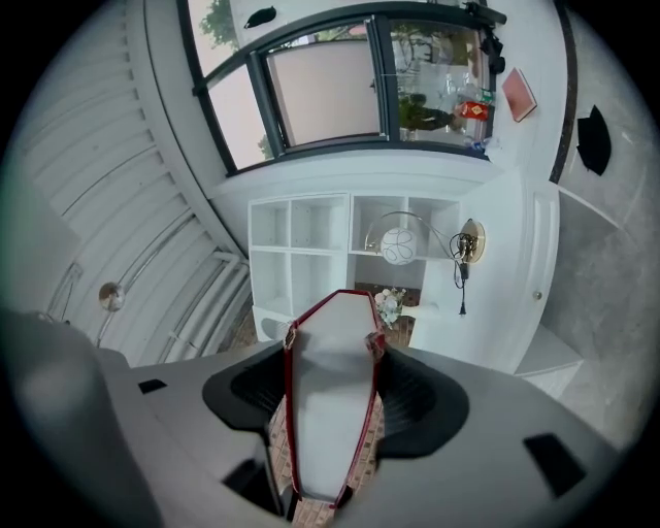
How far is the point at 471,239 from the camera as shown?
46.3 cm

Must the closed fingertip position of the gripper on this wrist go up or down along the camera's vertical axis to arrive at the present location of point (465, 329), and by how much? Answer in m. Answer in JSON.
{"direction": "down", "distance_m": 0.197}

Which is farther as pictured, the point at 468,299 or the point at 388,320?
the point at 388,320

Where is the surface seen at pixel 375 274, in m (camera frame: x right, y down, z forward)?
(0.446, 0.114, 1.538)

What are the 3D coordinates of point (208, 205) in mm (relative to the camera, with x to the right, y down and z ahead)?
(-1326, -625, 1370)

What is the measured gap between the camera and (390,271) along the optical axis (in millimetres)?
1466

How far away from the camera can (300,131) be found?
1069 mm

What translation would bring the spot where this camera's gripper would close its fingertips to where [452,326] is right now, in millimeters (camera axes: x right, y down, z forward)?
(545, 228, 461)

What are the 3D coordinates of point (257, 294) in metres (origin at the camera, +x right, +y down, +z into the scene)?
(-0.548, 0.228, 1.074)

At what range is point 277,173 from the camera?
0.991 meters

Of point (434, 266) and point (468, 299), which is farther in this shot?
point (434, 266)

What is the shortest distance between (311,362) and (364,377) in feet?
0.115

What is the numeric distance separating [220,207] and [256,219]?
0.882 meters

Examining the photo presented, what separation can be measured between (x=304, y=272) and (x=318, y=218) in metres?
0.398

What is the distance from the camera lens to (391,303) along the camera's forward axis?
2.662 feet

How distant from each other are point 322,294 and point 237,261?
1092mm

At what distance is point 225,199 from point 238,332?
140.7cm

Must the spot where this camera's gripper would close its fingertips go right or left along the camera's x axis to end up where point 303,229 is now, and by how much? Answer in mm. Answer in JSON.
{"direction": "left", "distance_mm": 178}

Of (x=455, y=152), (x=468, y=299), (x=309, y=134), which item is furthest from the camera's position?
(x=309, y=134)

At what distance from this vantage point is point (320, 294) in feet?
3.834

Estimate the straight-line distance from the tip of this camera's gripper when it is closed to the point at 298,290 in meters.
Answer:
0.933

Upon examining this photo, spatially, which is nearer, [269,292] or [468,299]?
[468,299]

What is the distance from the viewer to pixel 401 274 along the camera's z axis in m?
1.443

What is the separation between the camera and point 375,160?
2.518ft

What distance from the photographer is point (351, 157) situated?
800 millimetres

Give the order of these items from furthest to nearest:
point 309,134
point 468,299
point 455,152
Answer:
point 309,134 > point 455,152 > point 468,299

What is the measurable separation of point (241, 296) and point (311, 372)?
195.8cm
